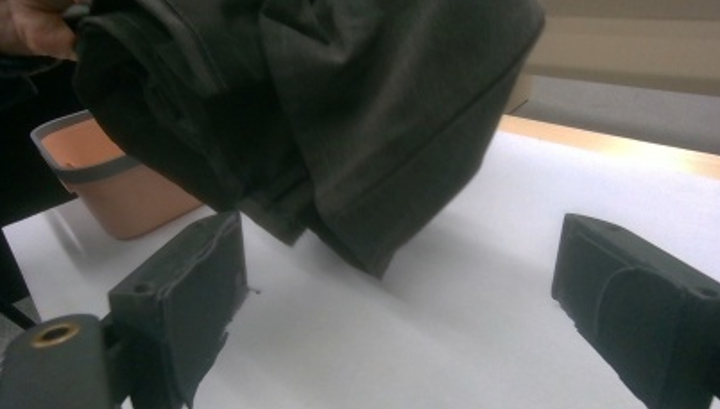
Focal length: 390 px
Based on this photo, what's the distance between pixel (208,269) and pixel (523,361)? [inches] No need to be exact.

My estimate is 9 inches.

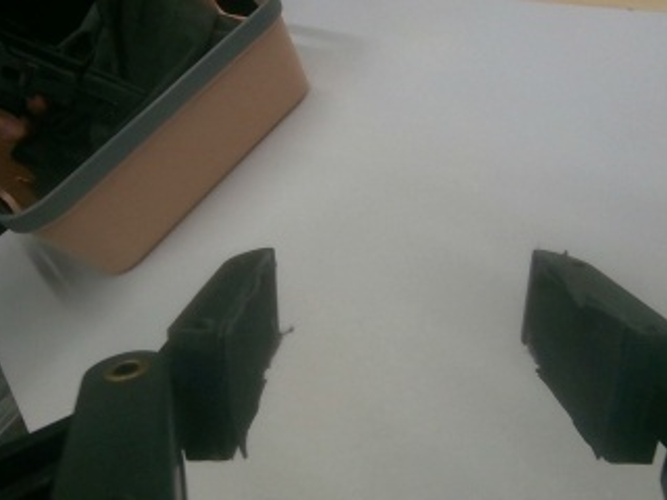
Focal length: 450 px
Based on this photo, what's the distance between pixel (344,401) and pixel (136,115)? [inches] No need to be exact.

My estimate is 10 inches.

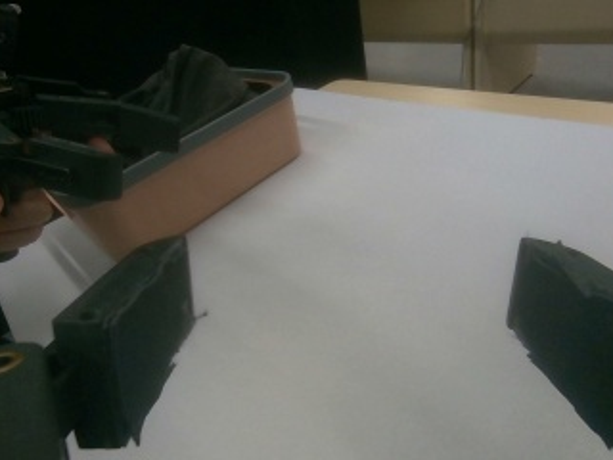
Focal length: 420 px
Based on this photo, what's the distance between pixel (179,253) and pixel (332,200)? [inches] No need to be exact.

My estimate is 13 inches.

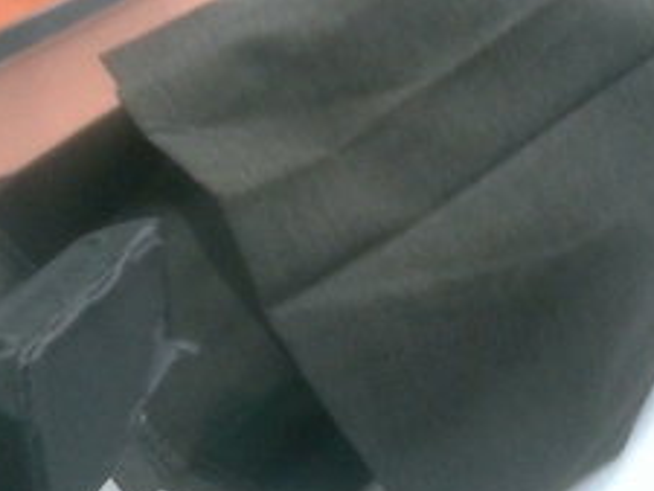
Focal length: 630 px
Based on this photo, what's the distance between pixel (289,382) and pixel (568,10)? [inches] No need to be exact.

My estimate is 5 inches.

